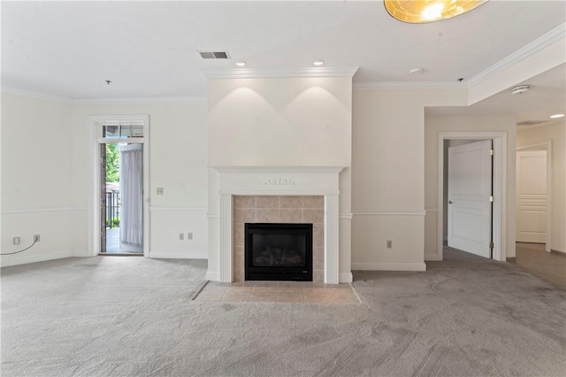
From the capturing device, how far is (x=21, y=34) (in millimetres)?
2604

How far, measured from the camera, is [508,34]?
2.56 metres

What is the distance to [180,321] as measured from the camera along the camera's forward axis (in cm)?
237

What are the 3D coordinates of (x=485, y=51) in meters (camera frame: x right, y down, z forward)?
(2.20, -1.49, 2.90)

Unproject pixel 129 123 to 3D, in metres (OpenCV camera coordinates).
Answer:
(-2.71, -1.15, 4.72)

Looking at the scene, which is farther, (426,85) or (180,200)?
(180,200)

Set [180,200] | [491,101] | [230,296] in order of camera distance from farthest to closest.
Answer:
1. [180,200]
2. [491,101]
3. [230,296]

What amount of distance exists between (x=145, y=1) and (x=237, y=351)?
281 cm

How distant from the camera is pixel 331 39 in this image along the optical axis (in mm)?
2668

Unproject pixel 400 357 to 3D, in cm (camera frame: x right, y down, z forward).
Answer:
(83, 120, 189)

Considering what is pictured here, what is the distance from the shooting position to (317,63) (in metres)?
3.17

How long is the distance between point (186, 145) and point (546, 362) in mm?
4756

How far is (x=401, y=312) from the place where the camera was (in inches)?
99.5

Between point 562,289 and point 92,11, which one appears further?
point 562,289

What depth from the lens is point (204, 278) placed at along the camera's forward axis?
3467mm

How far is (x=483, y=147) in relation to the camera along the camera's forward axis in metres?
4.55

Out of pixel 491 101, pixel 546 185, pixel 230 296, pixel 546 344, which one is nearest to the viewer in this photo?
pixel 546 344

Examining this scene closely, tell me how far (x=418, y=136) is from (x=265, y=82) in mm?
2272

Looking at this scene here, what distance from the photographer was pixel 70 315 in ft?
8.12

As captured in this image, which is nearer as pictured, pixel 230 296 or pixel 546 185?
pixel 230 296

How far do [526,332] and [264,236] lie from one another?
104 inches

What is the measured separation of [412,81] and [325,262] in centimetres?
275

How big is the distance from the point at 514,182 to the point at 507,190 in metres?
0.17
